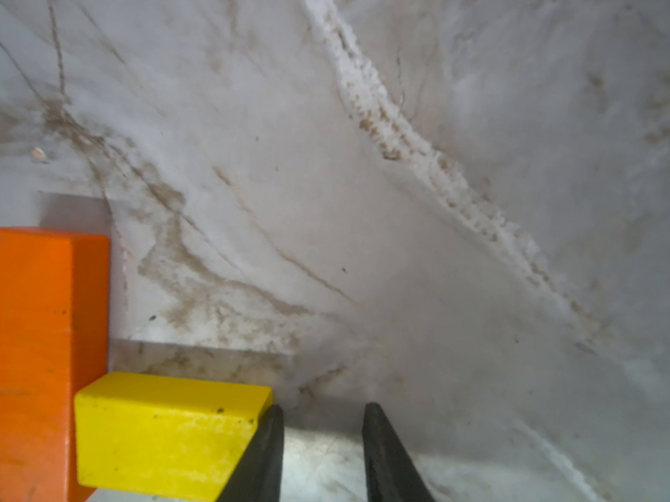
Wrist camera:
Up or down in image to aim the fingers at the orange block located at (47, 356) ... up
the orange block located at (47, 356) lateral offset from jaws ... left 8.8 cm
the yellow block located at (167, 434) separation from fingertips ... 4.9 cm
